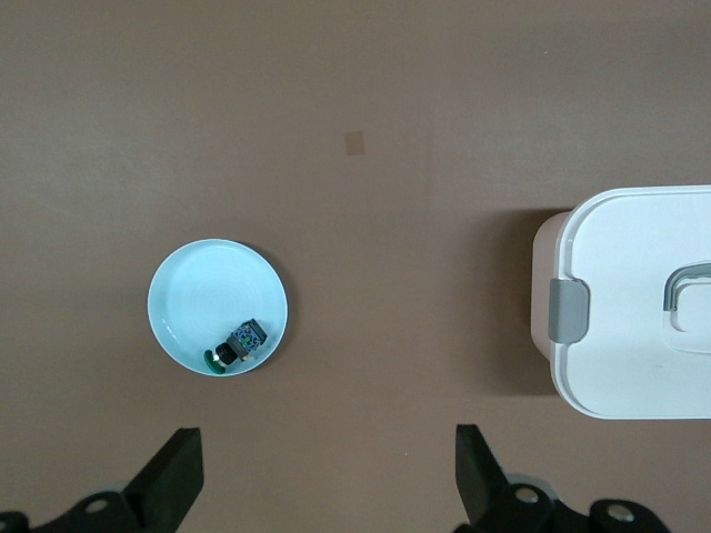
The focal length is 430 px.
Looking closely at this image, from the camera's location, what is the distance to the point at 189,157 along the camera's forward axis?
1.849ft

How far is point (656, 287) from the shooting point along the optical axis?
1.370 feet

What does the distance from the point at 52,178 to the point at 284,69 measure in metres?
0.343

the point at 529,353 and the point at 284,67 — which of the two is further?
the point at 529,353

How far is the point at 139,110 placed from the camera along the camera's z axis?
55.7cm

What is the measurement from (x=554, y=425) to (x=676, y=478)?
0.191 m

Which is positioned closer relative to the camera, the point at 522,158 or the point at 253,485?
the point at 522,158

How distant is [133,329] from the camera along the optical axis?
0.595 meters

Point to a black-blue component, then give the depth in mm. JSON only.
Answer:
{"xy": [239, 344], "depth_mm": 559}

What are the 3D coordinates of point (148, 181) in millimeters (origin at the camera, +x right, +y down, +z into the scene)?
(-280, -119, 569)

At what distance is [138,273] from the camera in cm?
58.4

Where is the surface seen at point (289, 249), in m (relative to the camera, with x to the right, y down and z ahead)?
(-0.093, -0.029, 0.576)

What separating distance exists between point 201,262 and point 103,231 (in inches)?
5.51

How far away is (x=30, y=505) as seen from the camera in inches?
24.83

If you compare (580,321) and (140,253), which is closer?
(580,321)

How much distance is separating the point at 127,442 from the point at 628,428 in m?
0.713

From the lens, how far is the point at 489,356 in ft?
1.936

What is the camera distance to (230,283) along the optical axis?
22.87 inches
